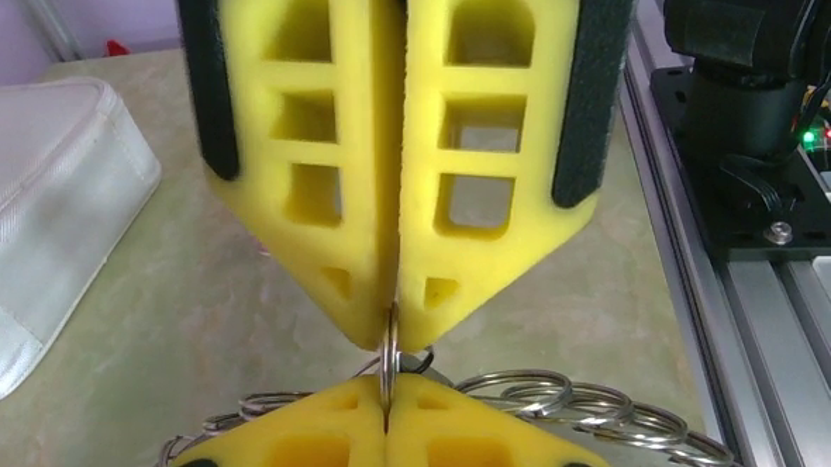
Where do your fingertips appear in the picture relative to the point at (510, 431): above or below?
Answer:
above
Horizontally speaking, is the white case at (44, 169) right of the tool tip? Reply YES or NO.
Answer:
NO
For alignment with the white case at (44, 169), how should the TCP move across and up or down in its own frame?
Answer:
left by 23.5 cm; down by 9.4 cm
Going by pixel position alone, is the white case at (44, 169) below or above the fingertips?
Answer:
above
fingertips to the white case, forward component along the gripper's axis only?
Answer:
26.2 cm
